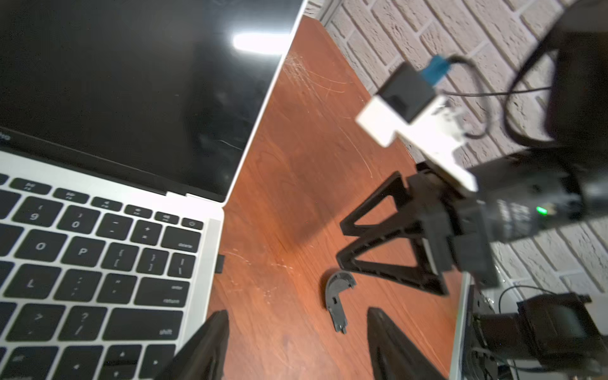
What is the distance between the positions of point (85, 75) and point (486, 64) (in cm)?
66.1

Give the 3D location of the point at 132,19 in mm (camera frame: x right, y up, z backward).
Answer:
(-96, 93, -122)

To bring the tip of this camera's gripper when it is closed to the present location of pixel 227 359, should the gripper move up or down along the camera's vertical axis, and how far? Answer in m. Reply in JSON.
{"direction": "down", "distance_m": 0.065}

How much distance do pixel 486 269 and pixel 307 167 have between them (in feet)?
0.70

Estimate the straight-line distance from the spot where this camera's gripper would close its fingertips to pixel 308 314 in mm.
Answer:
129

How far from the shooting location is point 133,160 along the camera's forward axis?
161 millimetres

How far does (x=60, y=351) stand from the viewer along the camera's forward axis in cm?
11.4

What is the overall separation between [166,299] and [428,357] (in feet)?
1.05

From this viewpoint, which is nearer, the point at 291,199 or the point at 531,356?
the point at 291,199

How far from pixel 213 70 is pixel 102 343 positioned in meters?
0.17

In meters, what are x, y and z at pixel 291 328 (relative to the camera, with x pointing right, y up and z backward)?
(-0.008, -0.116, -0.193)

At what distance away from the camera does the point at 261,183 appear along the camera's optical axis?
0.799ft

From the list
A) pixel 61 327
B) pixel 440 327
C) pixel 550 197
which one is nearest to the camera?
pixel 61 327

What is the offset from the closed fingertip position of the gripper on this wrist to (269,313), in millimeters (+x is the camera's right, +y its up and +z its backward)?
(-27, -50, -92)

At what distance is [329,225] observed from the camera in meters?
0.28

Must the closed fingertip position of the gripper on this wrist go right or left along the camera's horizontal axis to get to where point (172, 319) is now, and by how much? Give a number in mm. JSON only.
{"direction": "left", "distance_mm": 87}

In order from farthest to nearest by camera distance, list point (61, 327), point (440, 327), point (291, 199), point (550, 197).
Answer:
point (440, 327) > point (291, 199) > point (550, 197) > point (61, 327)

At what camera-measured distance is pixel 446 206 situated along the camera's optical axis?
0.473 ft

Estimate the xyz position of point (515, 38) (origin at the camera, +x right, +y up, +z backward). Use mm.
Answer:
(430, 287, -423)

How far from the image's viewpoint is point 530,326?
32.3 cm

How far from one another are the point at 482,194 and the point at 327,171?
195mm

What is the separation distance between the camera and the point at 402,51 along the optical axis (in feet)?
1.78

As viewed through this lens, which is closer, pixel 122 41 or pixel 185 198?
pixel 122 41

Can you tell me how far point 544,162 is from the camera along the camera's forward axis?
151 mm

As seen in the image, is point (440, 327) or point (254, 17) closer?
point (254, 17)

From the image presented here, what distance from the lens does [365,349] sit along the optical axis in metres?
0.23

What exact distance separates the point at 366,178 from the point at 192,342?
13.83 inches
